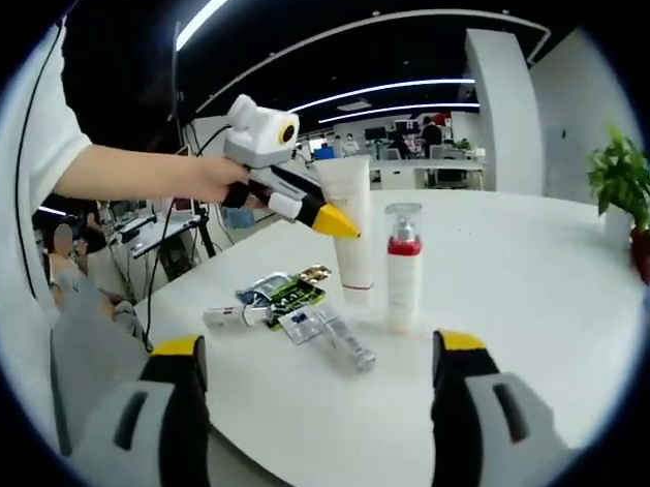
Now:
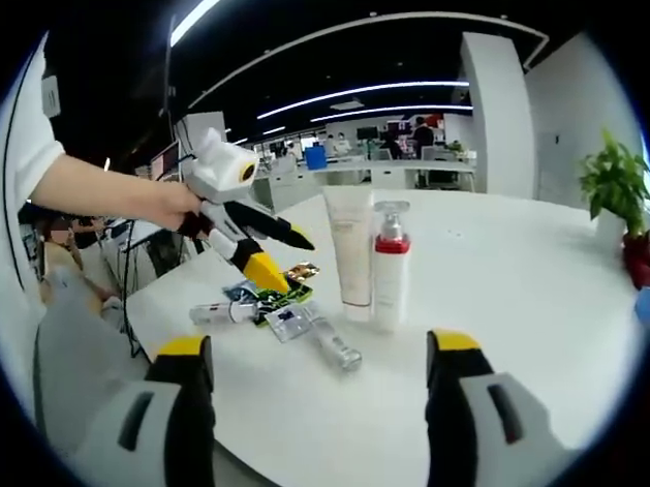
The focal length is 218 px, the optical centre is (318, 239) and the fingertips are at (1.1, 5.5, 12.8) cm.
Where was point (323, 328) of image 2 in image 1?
[337, 329]
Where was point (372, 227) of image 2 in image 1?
[385, 230]
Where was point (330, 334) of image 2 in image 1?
[343, 335]
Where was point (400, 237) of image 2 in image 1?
[412, 239]
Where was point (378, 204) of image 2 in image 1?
[391, 206]
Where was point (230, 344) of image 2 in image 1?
[243, 347]
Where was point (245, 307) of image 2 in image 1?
[258, 310]
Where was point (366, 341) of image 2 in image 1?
[379, 341]
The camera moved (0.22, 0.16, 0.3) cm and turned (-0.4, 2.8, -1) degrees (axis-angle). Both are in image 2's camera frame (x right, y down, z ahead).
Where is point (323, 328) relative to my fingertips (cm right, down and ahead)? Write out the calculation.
Match in image 1: (337, 329)
Lens distortion: small
Without the rotation = (337, 329) rotated by (0.4, -2.8, 1) degrees = (325, 327)
Parallax in x = 325 - 323 = 2 px, too small to triangulate
Estimated depth ~ 24.9 cm
Right of the camera ~ 0.7 cm
Down from the camera ~ 10.8 cm
From the fingertips = (right, down, depth) - fingertips = (0.7, 10.8, 24.9) - (1.1, 5.5, 12.8) = (-0.4, 5.3, 12.1) cm
Is that point where the fingertips would close? no
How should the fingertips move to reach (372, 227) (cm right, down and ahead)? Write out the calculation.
Match in image 1: (385, 230)
Lens distortion: small
Without the rotation = (385, 230) rotated by (0.4, -2.8, 1) degrees = (374, 230)
Parallax in y = 230 - 227 = 3 px, too small to triangulate
Estimated depth ~ 23.4 cm
Right of the camera ~ 6.0 cm
Down from the camera ~ -1.3 cm
From the fingertips = (right, down, depth) - fingertips = (6.0, -1.3, 23.4) - (1.1, 5.5, 12.8) = (4.9, -6.8, 10.6) cm
Is that point where the fingertips would close? no
